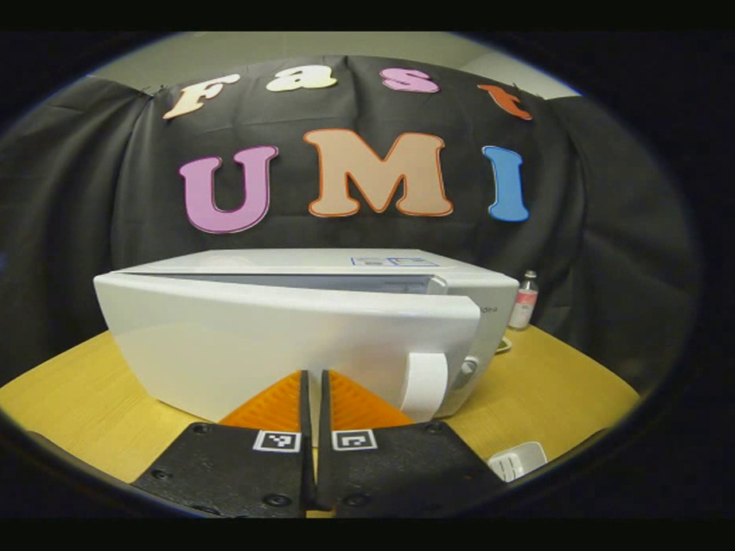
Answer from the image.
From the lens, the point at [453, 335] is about 13.9 centimetres away.
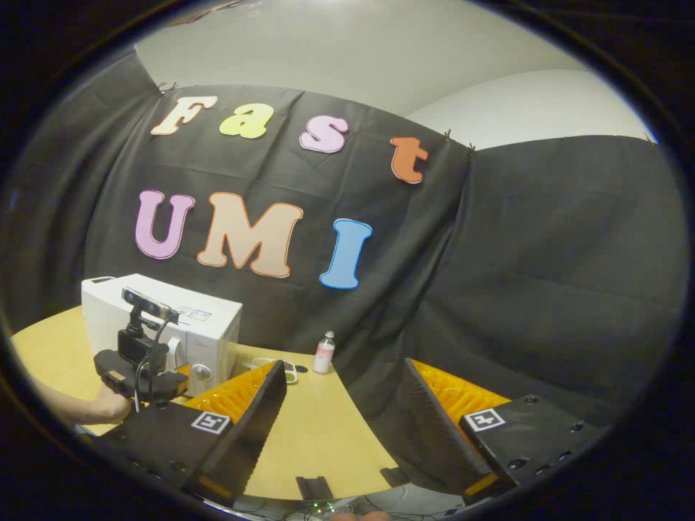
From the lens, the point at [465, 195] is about 102.6 centimetres away.
